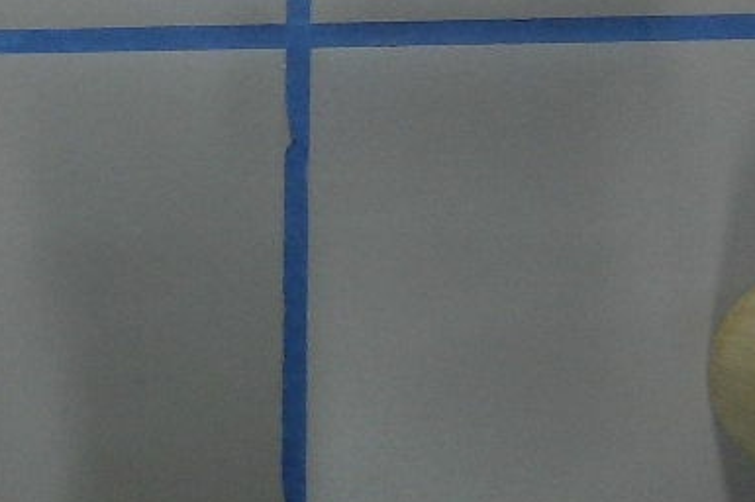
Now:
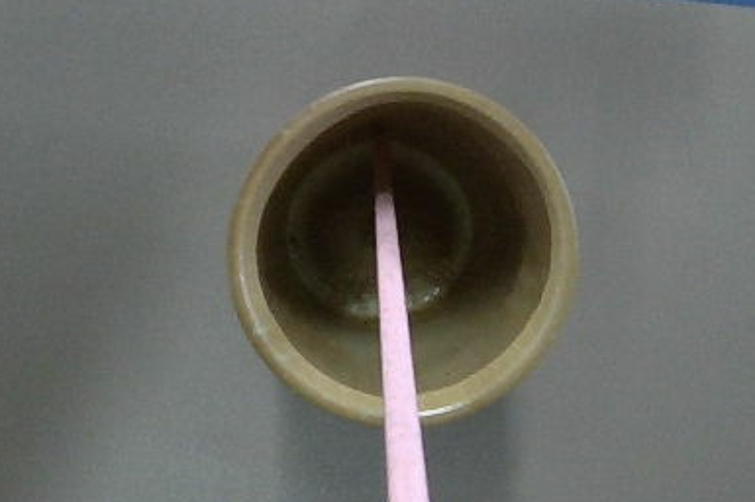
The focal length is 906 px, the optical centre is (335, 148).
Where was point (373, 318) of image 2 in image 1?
out of view
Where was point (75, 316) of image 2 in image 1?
[583, 421]
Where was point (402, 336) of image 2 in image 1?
out of view
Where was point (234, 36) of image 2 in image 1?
[701, 129]
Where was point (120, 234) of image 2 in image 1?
[616, 336]
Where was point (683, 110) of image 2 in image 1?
out of view
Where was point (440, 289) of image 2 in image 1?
out of view
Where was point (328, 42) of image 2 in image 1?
out of view
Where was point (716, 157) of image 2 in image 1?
out of view
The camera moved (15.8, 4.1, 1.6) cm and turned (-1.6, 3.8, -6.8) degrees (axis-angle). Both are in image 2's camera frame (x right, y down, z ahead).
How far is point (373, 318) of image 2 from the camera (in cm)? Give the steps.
Match in image 1: out of view, so can't triangulate
Estimated depth ≈ 28.6 cm
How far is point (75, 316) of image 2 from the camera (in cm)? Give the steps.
Match in image 1: (583, 421)
Lens distortion: small
Corrected for the turn = (583, 421) rotated by (1.6, -3.8, 6.8) degrees = (486, 413)
Shift in x = 486 - 75 = 411 px
Pixels from centre = 486 - 335 = 151 px
Depth = (focal length × move right - pixels from centre × move ahead) / shift = (906 × 15.8 - 151 × 1.6) / 411 = (14314.8 - 241.6) / 411 = 14073.2 / 411 = 34.2 cm
